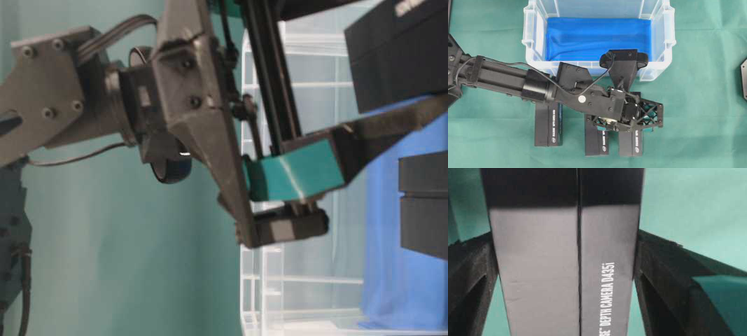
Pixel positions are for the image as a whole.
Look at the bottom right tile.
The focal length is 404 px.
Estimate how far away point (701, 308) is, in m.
0.094
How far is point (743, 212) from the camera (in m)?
0.310
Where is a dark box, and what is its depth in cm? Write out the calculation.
Location: (562, 200)
Edge pixels: (490, 217), (639, 217)
Span in pixels = 639 − 490 = 149 px
Physical span ≈ 5.1 cm
Depth = focal length × physical span ÷ span in pixels = 404 × 5.1 ÷ 149 = 13.8 cm
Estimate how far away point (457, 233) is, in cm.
25.8
